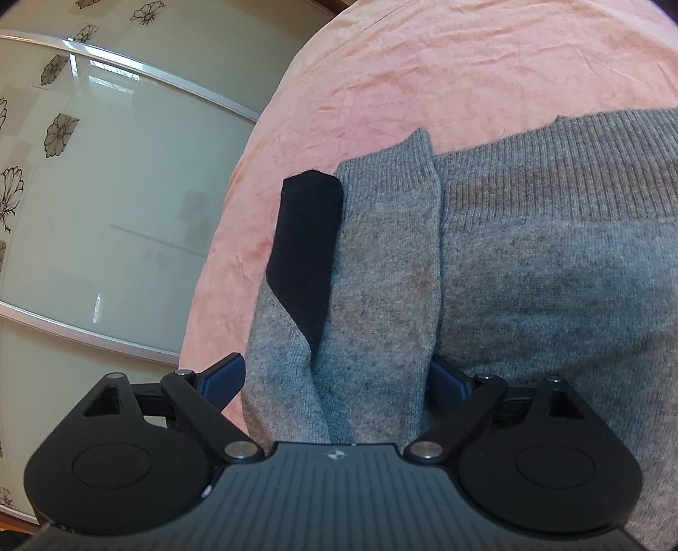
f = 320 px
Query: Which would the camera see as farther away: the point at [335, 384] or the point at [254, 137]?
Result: The point at [254, 137].
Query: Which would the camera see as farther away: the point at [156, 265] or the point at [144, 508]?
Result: The point at [156, 265].
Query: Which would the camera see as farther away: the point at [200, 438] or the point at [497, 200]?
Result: The point at [497, 200].
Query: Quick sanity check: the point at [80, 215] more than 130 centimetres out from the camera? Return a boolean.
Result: False
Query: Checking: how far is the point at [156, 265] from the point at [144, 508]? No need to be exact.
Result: 84 centimetres.
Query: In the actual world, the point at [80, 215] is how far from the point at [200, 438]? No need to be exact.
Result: 85 centimetres.
